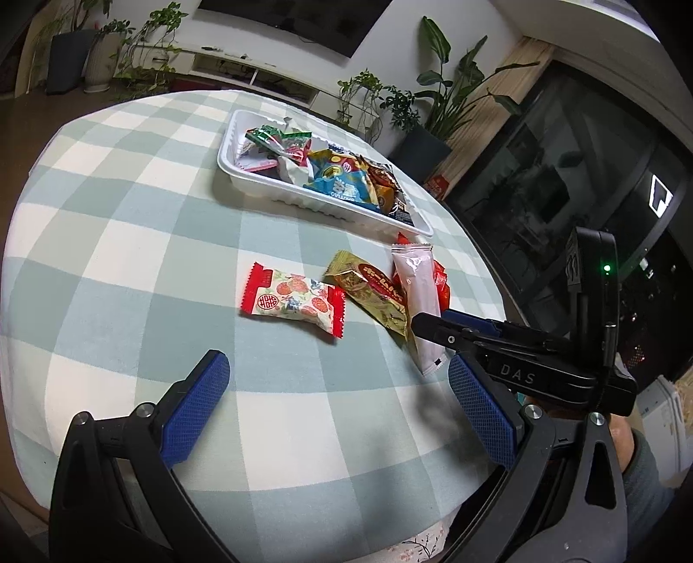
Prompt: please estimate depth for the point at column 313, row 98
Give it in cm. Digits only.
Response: 168.6

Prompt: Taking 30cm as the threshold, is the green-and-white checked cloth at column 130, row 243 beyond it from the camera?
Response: no

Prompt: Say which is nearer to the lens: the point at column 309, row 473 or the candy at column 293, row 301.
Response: point at column 309, row 473

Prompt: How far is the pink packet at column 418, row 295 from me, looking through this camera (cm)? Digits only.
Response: 21.0

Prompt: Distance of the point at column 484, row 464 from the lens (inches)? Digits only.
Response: 6.2

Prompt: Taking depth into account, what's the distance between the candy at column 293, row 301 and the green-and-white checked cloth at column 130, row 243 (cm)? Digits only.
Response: 12.3

